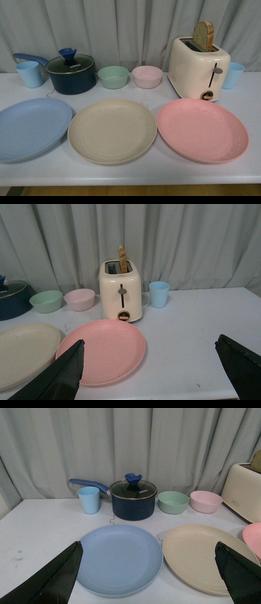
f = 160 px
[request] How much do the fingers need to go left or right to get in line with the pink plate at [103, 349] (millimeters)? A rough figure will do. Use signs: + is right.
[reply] -84
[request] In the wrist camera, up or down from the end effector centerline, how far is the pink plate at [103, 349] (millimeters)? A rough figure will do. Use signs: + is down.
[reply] 266
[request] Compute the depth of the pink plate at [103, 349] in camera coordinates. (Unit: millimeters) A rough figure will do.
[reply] 451
